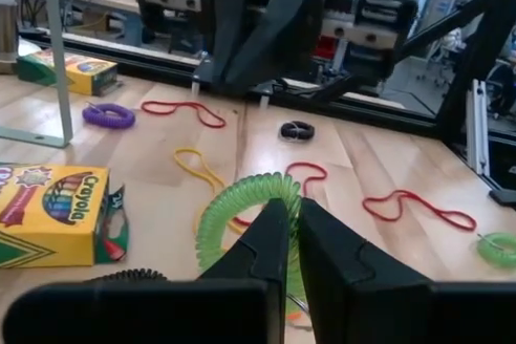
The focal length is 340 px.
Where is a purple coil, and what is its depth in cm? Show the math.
Position in the image: (120, 119)
Opposite edges: (83, 115), (134, 117)
Apparent size = sqrt((134 - 83)^2 + (117 - 115)^2) = 51 px
Real size: about 5.3 cm
Depth = focal length * real size / apparent size = 340 * 5.3 / 51 = 35.3 cm
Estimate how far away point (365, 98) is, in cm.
62.5
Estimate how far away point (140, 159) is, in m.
0.326
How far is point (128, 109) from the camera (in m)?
0.423
